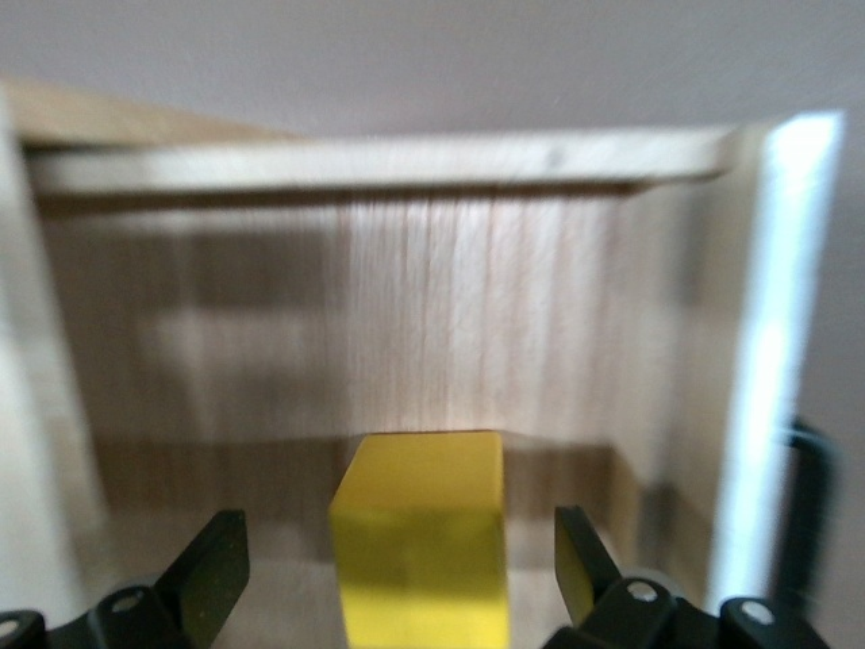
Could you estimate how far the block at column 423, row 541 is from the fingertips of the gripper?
0.6 in.
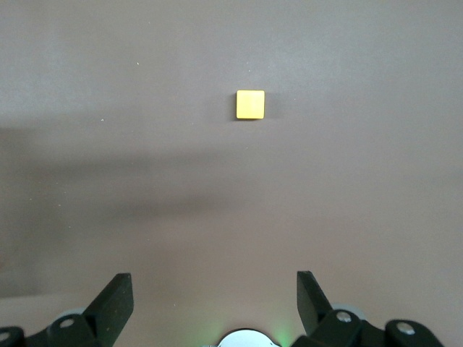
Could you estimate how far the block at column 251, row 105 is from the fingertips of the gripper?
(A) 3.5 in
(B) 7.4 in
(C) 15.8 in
(C) 15.8 in
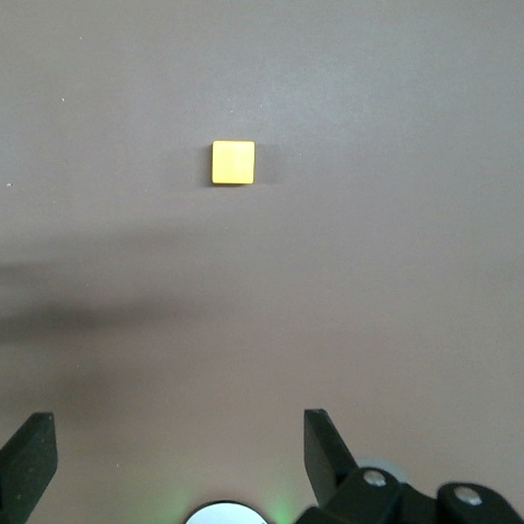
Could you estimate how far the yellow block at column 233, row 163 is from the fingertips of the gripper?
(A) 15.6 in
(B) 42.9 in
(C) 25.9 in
(A) 15.6 in
